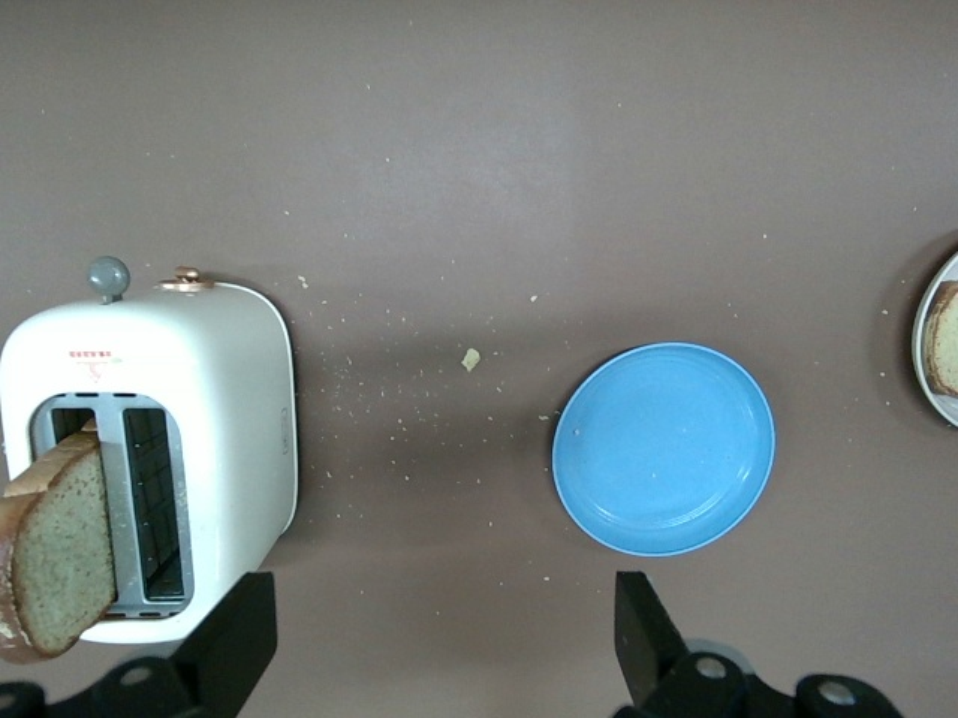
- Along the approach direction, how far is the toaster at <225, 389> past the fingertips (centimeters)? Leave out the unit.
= 20.0
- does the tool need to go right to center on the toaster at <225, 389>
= No.
